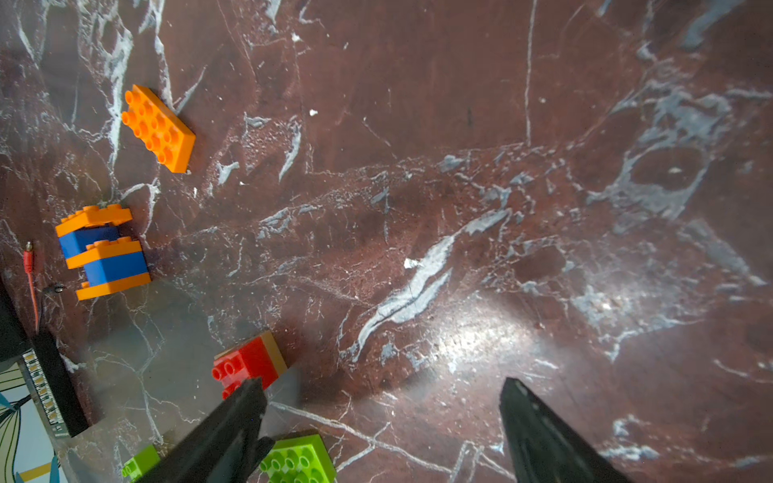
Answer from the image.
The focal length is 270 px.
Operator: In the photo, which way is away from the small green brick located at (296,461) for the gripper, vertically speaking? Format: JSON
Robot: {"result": "up"}
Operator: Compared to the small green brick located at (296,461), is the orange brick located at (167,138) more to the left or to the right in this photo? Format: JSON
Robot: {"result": "left"}
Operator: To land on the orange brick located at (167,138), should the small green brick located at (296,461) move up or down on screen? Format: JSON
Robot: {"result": "up"}
